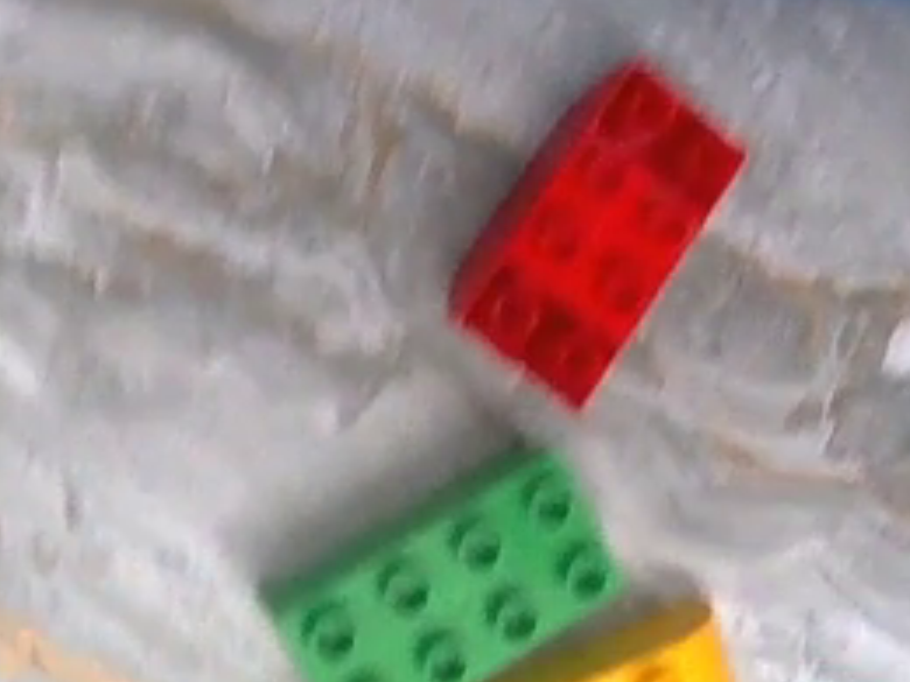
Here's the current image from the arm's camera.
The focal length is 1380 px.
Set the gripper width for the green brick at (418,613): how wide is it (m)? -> Around 0.035m
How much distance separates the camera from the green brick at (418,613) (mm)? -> Around 255mm
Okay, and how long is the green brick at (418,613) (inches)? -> Around 2.5in
